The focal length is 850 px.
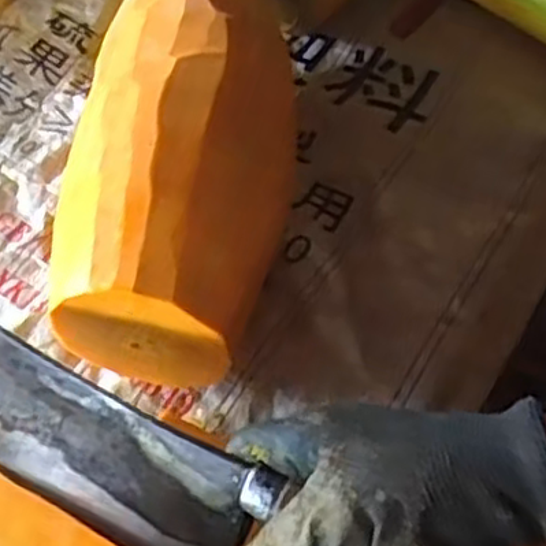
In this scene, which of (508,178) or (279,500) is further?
(508,178)

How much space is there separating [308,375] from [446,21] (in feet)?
0.935

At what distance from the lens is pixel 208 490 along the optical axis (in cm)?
37.2

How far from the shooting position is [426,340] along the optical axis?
0.470 metres

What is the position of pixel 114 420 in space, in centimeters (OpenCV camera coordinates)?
(-7.0, 6.4, 38.2)

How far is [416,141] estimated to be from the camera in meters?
0.536

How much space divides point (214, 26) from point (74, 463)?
234 millimetres

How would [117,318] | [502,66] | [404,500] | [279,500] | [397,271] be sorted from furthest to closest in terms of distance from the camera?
[502,66], [397,271], [117,318], [279,500], [404,500]

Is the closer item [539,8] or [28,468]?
[28,468]

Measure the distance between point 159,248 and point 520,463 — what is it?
0.179 meters

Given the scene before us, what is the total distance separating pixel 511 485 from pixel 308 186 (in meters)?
0.265

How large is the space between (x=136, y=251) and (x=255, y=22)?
0.565 feet

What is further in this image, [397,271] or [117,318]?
[397,271]

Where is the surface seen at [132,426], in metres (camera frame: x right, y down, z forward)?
(-0.061, 0.066, 0.378)

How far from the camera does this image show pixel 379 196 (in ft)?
1.698

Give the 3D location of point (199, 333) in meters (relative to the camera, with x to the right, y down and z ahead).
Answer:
(-0.035, 0.028, 0.404)

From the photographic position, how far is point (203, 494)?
37.3cm

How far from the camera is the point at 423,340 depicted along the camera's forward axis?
1.546 ft

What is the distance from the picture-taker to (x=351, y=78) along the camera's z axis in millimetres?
576

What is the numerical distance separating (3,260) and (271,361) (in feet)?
0.575

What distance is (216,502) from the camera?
0.371 m

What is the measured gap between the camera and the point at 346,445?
1.071 feet

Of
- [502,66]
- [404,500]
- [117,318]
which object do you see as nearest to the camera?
[404,500]
